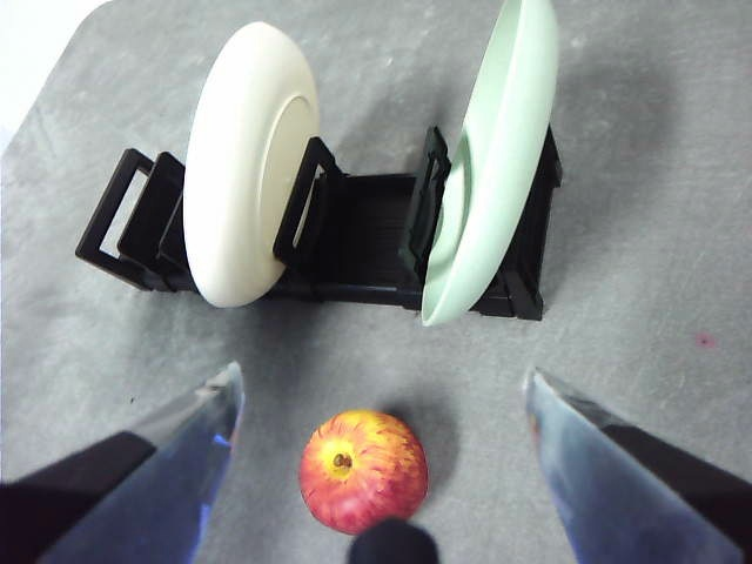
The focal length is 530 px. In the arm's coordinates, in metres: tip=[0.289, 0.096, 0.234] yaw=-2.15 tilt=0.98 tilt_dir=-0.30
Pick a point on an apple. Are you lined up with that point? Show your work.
Apple: at (364, 469)
Spot straight below the gripper: (529, 513)
Offset right in the picture ≈ -0.077 m
Offset up in the picture ≈ 0.017 m
Picture right, in the arm's axes = (cos(yaw), sin(yaw)) = (cos(-2.15), sin(-2.15)) = (-0.547, -0.837)
Picture up, in the arm's axes = (-sin(yaw), cos(yaw)) = (0.837, -0.547)
Move = offset right · picture right + offset up · picture up = -0.077 · (-0.547, -0.837) + 0.017 · (0.837, -0.547) = (0.056, 0.055) m
Target = tip + move = (0.289, 0.096) + (0.056, 0.055) = (0.345, 0.151) m
Length of the move = √(0.056² + 0.055²) = 0.078 m
Lined up (within 0.02 m)? 0.078 ≥ 0.02, so no
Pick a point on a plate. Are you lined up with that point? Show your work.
Plate: at (256, 112)
Spot straight below the gripper: (529, 513)
Offset right in the picture ≈ -0.100 m
Offset up in the picture ≈ 0.194 m
Picture right, in the arm's axes = (cos(yaw), sin(yaw)) = (cos(-2.15), sin(-2.15)) = (-0.547, -0.837)
Picture up, in the arm's axes = (-sin(yaw), cos(yaw)) = (0.837, -0.547)
Move = offset right · picture right + offset up · picture up = -0.100 · (-0.547, -0.837) + 0.194 · (0.837, -0.547) = (0.217, -0.022) m
Target = tip + move = (0.289, 0.096) + (0.217, -0.022) = (0.506, 0.074) m
Length of the move = √(0.217² + (-0.022)²) = 0.218 m
Lined up (within 0.02 m)? 0.218 ≥ 0.02, so no
